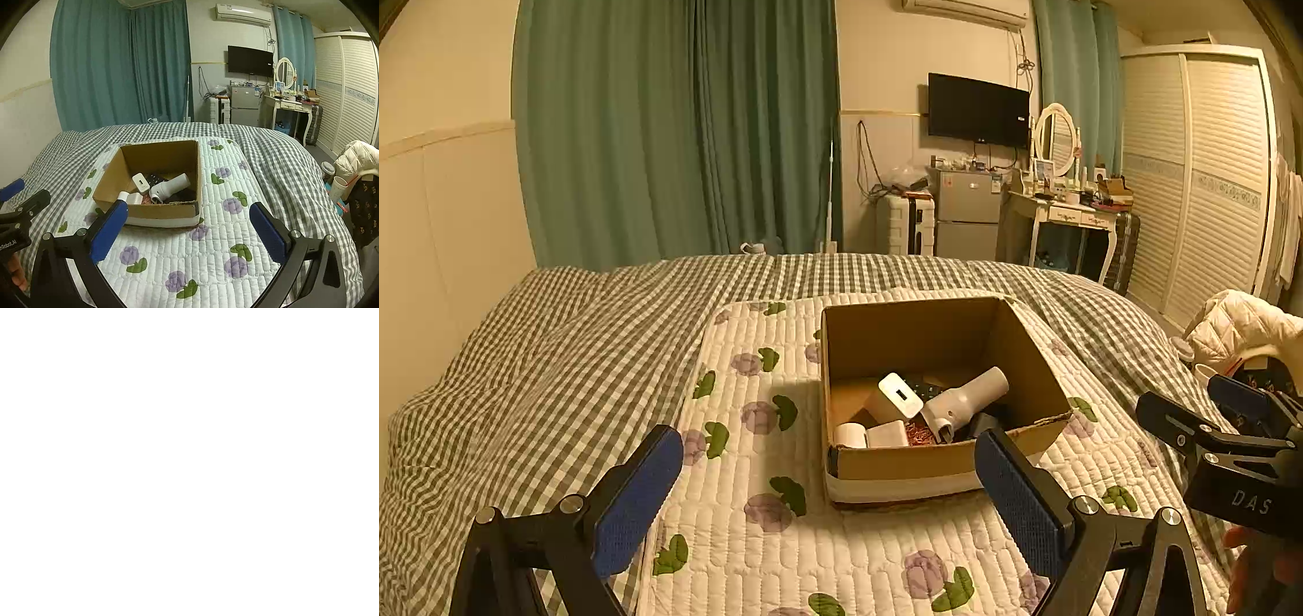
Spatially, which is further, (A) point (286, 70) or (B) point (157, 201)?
(A) point (286, 70)

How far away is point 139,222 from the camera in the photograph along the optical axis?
27.7 centimetres

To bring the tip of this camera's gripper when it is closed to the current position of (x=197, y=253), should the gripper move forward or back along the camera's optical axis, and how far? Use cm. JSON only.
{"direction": "forward", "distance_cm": 11.4}

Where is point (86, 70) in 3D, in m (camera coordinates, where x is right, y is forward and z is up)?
(-1.023, 0.977, 0.874)

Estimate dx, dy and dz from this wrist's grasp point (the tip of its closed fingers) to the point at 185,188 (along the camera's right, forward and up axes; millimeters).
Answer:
(-10, 232, -38)

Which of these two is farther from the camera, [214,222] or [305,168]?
[305,168]

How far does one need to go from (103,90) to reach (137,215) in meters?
1.60

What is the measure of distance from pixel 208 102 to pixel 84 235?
199.1 cm

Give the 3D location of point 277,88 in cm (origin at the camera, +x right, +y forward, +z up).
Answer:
(133.4, 172.1, 106.4)

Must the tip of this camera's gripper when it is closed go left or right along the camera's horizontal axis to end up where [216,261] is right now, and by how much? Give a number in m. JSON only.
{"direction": "right", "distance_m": 0.050}

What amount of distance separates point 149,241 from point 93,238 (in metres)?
0.26

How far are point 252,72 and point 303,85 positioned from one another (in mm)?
974

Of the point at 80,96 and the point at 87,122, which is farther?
the point at 87,122

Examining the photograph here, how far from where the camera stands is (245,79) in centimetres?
188.1

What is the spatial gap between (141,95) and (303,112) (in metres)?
2.71

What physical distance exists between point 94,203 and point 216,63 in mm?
2274

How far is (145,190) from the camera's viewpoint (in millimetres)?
336

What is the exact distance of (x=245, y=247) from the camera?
0.23m

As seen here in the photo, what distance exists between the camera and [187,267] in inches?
8.72

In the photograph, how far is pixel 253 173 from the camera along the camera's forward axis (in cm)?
39.6

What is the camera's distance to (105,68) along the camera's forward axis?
1246 mm

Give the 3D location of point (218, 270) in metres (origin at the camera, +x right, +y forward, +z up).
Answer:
(0.053, 0.205, -0.204)

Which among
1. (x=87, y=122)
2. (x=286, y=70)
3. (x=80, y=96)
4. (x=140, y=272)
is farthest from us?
(x=286, y=70)

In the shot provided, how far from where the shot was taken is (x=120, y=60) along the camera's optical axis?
1535 millimetres

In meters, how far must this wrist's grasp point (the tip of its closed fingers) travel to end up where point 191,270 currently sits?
0.19

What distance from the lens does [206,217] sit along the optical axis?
1.011 ft

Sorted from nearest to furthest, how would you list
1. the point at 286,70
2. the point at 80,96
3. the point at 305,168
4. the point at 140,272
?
1. the point at 140,272
2. the point at 305,168
3. the point at 80,96
4. the point at 286,70
